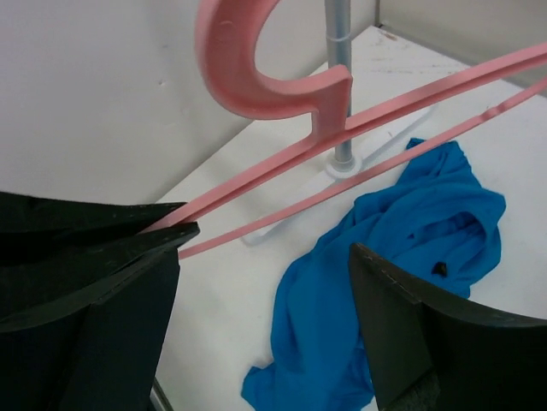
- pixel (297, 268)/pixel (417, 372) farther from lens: pixel (297, 268)
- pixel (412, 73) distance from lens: 59.6 cm
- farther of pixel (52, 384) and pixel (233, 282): pixel (233, 282)
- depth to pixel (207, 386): 43.1 cm
